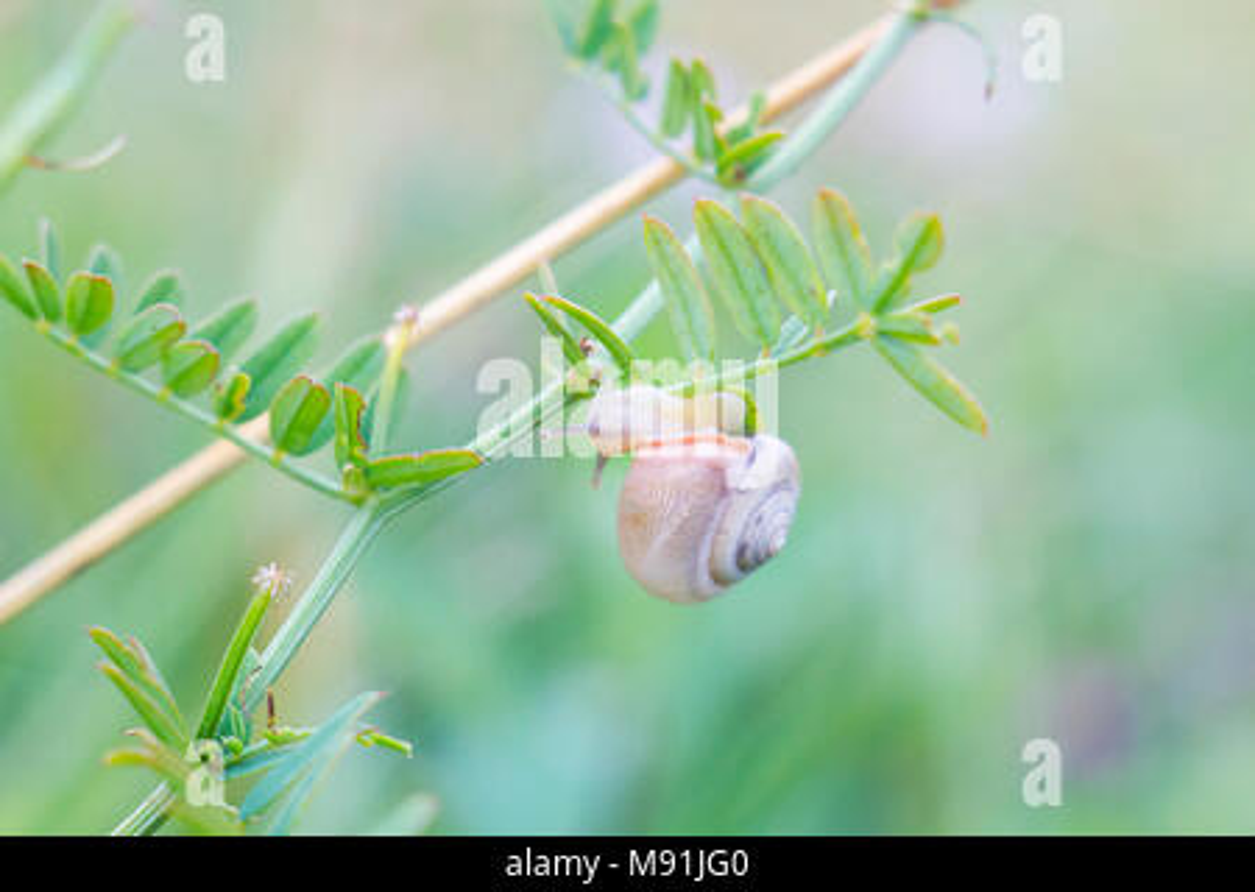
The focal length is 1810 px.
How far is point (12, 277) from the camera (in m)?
0.128
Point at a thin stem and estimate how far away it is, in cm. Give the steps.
Pixel: (199, 416)
Edge pixels: (46, 330), (350, 500)
Apparent span = sqrt((350 - 46)^2 + (500 - 330)^2) = 348 px
Actual span: about 2.5 cm
Distance from the camera = focal length * actual span / apparent span = 1810 * 2.5 / 348 = 13.0 cm
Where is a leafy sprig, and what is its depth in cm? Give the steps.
Pixel: (790, 296)
Edge pixels: (528, 296), (957, 302)
Apparent span = sqrt((957 - 528)^2 + (302 - 296)^2) = 429 px
Actual span: about 3.2 cm
Distance from the camera = focal length * actual span / apparent span = 1810 * 3.2 / 429 = 13.5 cm
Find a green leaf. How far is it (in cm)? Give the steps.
Pixel: (737, 274)
Edge pixels: (704, 202), (771, 344)
Apparent span = sqrt((771 - 704)^2 + (344 - 202)^2) = 157 px
Actual span: about 1.2 cm
Distance from the camera = focal length * actual span / apparent span = 1810 * 1.2 / 157 = 13.8 cm
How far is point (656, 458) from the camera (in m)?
0.137
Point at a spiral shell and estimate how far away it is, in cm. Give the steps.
Pixel: (706, 511)
Edge pixels: (626, 564), (793, 455)
Apparent span = sqrt((793 - 626)^2 + (564 - 455)^2) = 199 px
Actual span: about 1.5 cm
Distance from the camera = focal length * actual span / apparent span = 1810 * 1.5 / 199 = 13.6 cm
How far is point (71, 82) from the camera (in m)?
0.112
